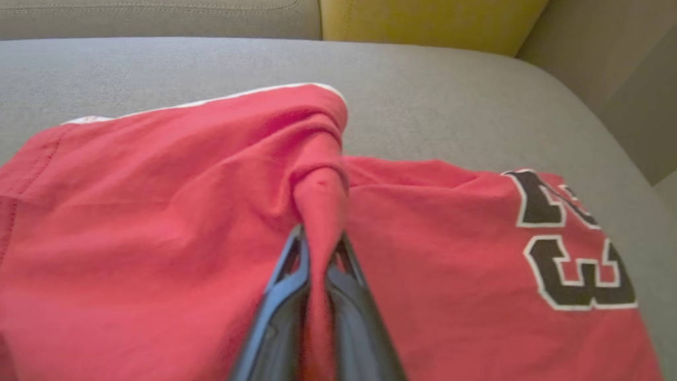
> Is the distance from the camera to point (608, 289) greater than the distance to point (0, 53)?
no
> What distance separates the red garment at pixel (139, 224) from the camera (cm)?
12.5
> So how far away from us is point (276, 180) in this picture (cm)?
12.4
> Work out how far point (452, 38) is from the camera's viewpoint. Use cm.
50.9
